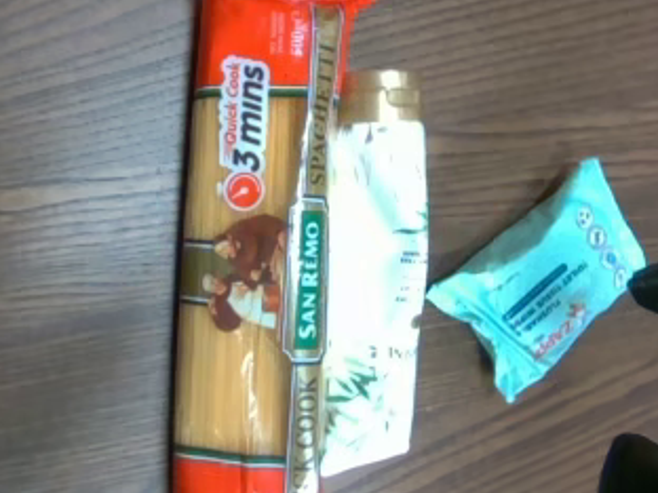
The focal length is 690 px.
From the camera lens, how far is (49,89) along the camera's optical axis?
1.081 feet

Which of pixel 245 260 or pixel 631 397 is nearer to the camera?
pixel 245 260

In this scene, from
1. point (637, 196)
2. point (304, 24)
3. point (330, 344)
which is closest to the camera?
point (304, 24)

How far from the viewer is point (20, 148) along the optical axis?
325 millimetres

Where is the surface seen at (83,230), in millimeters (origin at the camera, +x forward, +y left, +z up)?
(338, 126, 8)

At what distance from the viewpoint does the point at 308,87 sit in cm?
33.5

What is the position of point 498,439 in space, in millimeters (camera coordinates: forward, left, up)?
(435, -100, -116)

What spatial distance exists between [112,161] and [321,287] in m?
0.125

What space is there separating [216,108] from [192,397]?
0.472 ft

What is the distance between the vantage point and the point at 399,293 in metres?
0.359

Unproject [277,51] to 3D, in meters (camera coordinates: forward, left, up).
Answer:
(0.331, 0.026, 0.095)

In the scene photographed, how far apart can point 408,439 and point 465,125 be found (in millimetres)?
185

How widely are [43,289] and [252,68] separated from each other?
0.501 ft

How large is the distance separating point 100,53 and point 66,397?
17.8 cm

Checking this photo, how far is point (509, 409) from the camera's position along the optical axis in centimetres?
43.8

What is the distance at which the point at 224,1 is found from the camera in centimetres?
33.4

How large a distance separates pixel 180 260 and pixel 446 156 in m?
0.169

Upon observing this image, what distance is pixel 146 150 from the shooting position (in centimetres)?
34.9

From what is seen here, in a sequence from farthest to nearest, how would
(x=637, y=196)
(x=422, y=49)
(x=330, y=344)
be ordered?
(x=637, y=196) > (x=422, y=49) > (x=330, y=344)

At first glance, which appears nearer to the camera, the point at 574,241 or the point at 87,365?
the point at 87,365

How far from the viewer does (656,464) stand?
0.290 feet

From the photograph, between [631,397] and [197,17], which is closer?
[197,17]

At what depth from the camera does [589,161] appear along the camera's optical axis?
43.4 cm
